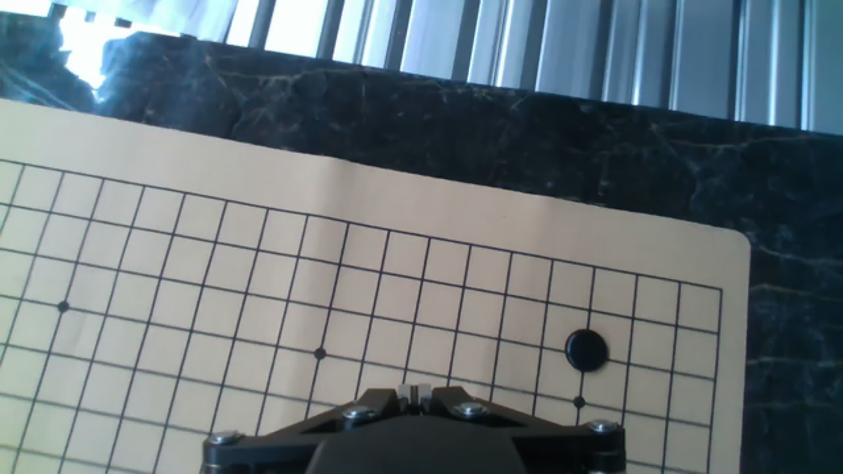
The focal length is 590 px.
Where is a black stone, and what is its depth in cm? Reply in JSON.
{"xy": [586, 348], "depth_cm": 31.0}
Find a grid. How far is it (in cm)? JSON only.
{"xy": [208, 314], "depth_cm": 31.2}
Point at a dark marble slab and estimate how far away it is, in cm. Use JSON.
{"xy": [742, 177], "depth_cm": 33.5}
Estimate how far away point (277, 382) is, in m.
0.305
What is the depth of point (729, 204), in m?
0.332
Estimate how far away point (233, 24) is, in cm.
35.1
